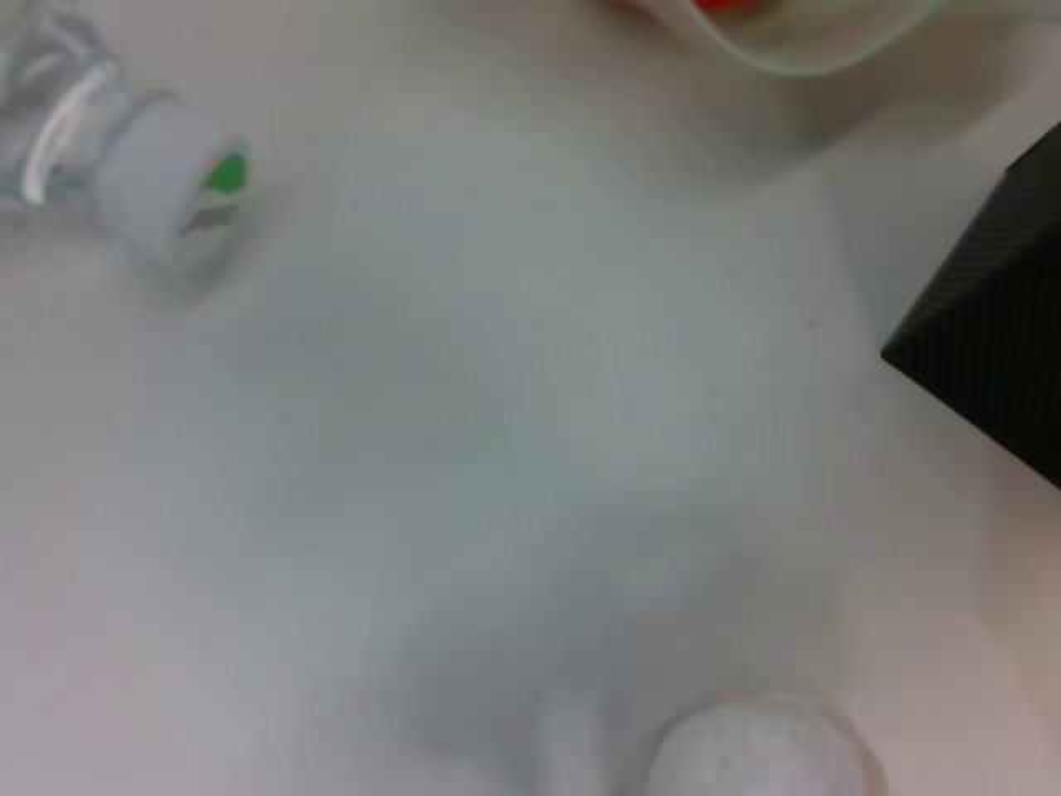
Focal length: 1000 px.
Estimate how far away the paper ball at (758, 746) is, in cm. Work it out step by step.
Actual size ≈ 5.0 cm
Opposite edges: (655, 746), (869, 746)
Size in the image = 869 - 655 = 214 px
Depth = focal length · actual size / size in the image = 1000 · 5.0 / 214 = 23.4 cm
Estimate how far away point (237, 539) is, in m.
0.228
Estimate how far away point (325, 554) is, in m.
0.229
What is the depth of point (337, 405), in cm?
24.0
